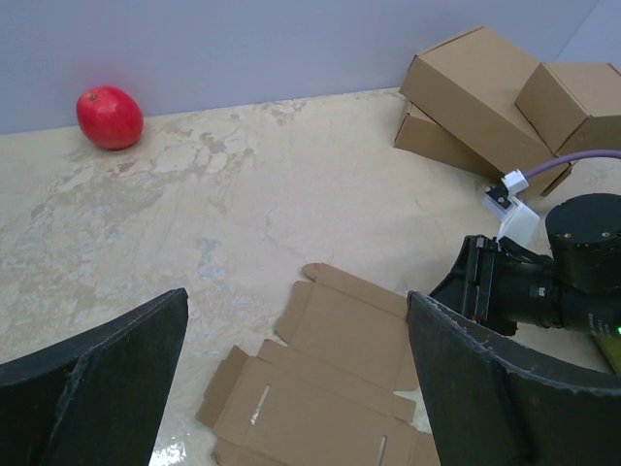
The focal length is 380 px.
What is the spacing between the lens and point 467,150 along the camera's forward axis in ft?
1.897

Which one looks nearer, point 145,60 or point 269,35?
point 145,60

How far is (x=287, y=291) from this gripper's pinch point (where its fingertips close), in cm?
29.9

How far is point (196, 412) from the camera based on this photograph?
360 mm

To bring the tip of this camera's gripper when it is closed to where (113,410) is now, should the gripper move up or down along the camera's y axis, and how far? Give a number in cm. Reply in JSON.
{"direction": "down", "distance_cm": 1.8}

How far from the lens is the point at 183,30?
491 millimetres

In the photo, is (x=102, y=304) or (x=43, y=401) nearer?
(x=43, y=401)

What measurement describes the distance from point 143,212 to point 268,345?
231mm

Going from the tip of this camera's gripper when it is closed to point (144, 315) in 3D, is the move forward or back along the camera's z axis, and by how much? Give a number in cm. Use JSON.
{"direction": "back", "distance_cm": 3.6}

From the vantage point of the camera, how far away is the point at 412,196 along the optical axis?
21.96 inches

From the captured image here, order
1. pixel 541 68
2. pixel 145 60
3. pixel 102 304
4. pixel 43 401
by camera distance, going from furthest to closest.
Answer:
pixel 145 60
pixel 541 68
pixel 102 304
pixel 43 401

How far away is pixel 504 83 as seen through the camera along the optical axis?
0.538 meters

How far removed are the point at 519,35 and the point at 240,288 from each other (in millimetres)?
716

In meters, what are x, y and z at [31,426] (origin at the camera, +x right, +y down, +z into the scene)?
(-0.050, 0.034, 0.066)

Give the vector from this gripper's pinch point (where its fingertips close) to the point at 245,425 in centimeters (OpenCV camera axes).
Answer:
(-6.0, 15.7, 21.1)

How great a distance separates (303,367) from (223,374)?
82 mm

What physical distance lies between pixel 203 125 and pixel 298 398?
16.20 inches

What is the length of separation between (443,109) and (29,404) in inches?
22.63

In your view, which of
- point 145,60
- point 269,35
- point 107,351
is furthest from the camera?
point 269,35

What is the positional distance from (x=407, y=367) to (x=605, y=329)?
0.624 feet

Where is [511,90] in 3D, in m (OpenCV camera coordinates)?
(0.276, -0.205, 0.529)

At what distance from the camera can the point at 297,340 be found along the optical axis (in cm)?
41.3

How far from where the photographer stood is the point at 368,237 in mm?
504

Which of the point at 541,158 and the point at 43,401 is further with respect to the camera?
the point at 541,158

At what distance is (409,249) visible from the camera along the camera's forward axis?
0.503 meters

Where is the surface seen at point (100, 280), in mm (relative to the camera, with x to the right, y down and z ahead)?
(-239, 49, 415)

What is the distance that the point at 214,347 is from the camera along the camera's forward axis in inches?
15.56
